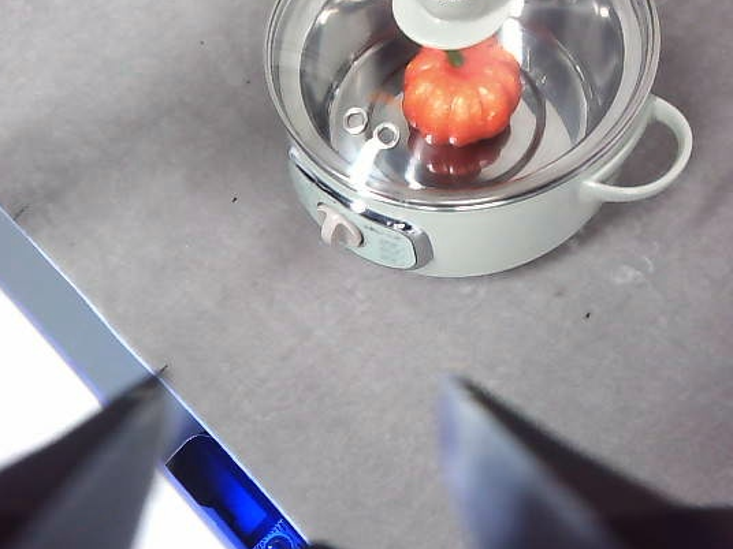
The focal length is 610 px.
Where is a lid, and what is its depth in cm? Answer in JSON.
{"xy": [330, 44], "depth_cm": 47.0}
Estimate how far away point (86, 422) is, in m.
0.102
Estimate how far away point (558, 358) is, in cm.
44.3
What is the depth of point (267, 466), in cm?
45.7
